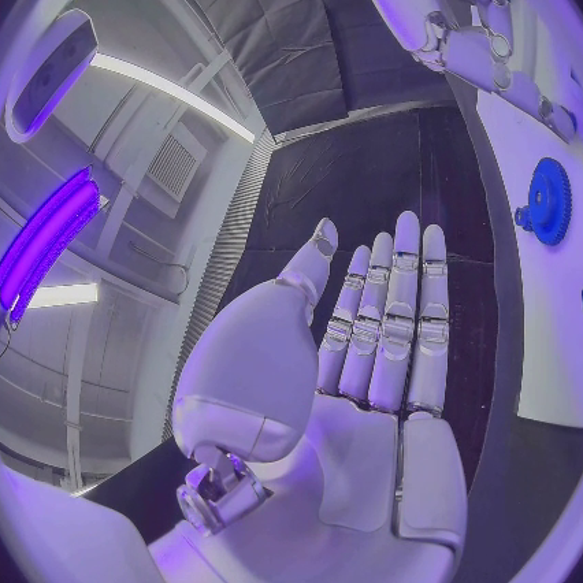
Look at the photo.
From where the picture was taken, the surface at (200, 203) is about 6 ft away.
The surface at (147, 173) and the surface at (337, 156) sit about 6 ft from each other.
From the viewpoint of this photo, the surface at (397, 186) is 2 ft away.
